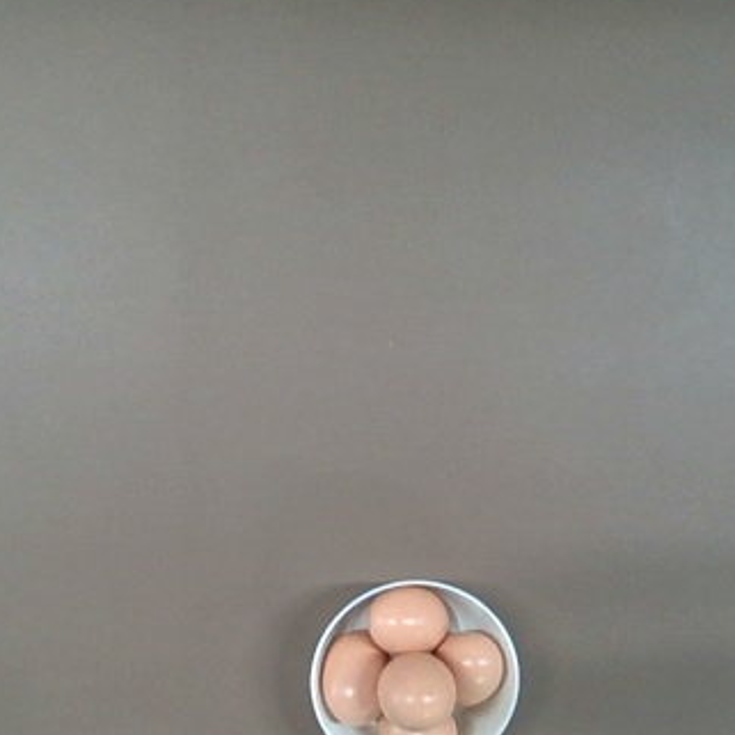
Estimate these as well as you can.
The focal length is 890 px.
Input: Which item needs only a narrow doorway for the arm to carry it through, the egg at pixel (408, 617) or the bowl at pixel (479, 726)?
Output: the egg
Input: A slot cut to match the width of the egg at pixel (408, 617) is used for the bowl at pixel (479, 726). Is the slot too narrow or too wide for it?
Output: too narrow
